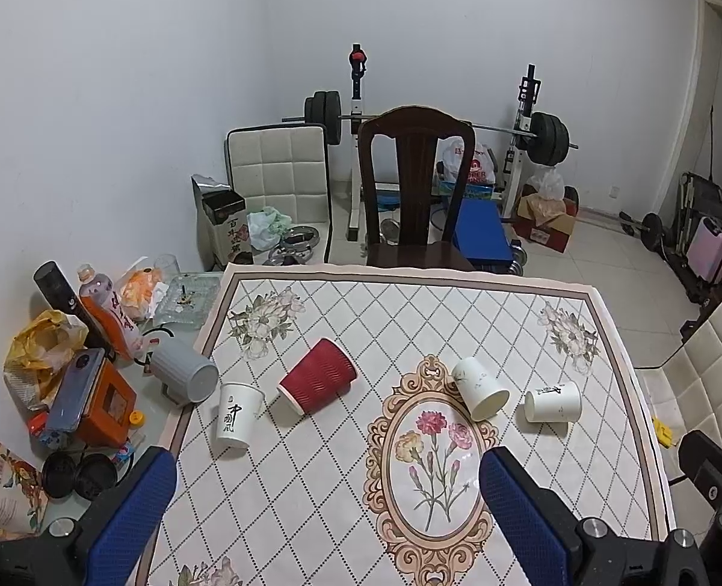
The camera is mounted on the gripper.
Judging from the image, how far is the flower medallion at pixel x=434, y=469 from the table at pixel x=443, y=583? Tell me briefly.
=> Approximately 18 cm.
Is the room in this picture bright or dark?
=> Bright
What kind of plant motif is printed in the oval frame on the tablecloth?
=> Flowers
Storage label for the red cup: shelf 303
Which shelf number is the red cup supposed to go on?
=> The red cup should go on shelf 303.
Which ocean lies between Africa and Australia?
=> The Indian Ocean lies between Africa and Australia.
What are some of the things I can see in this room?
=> There are several cups on a covered table, a dark wooden chair, a barbell on a rack, and a cluttered side surface with bottles and bags.
